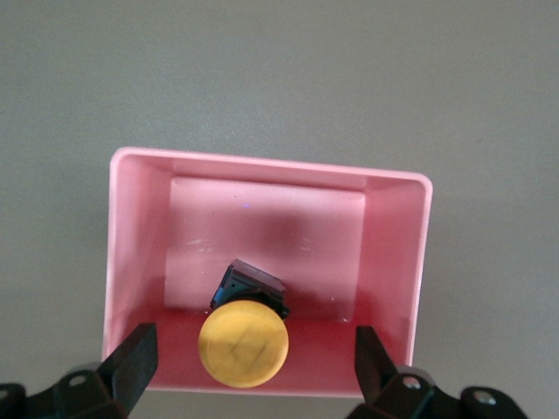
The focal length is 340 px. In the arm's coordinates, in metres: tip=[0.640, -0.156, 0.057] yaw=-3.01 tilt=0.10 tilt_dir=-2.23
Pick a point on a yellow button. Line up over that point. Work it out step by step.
Yellow button: pixel (243, 340)
Spot straight below the gripper: (259, 333)
Offset right in the picture ≈ -0.007 m
Offset up in the picture ≈ 0.006 m (measured parallel to the ground, though from here the point appears below the landing spot)
Picture right, in the arm's axes = (cos(yaw), sin(yaw)) = (cos(-3.01), sin(-3.01)) = (-0.991, -0.131)
Picture up, in the arm's axes = (-sin(yaw), cos(yaw)) = (0.131, -0.991)
Move = offset right × picture right + offset up × picture up = -0.007 × (-0.991, -0.131) + 0.006 × (0.131, -0.991) = (0.008, -0.005) m
Target = tip + move = (0.640, -0.156) + (0.008, -0.005) = (0.648, -0.161) m
Distance to move = √(0.008² + (-0.005)²) = 0.009 m
Lined up before moving (within 0.02 m)? 0.009 < 0.02, so yes
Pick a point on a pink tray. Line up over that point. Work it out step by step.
Pink tray: pixel (338, 231)
Spot straight below the gripper: (259, 333)
Offset right in the picture ≈ 0.054 m
Offset up in the picture ≈ 0.042 m
Picture right, in the arm's axes = (cos(yaw), sin(yaw)) = (cos(-3.01), sin(-3.01)) = (-0.991, -0.131)
Picture up, in the arm's axes = (-sin(yaw), cos(yaw)) = (0.131, -0.991)
Move = offset right × picture right + offset up × picture up = 0.054 × (-0.991, -0.131) + 0.042 × (0.131, -0.991) = (-0.048, -0.049) m
Target = tip + move = (0.640, -0.156) + (-0.048, -0.049) = (0.592, -0.205) m
Distance to move = √((-0.048)² + (-0.049)²) = 0.069 m
Lined up before moving (within 0.02 m)? 0.069 ≥ 0.02, so no
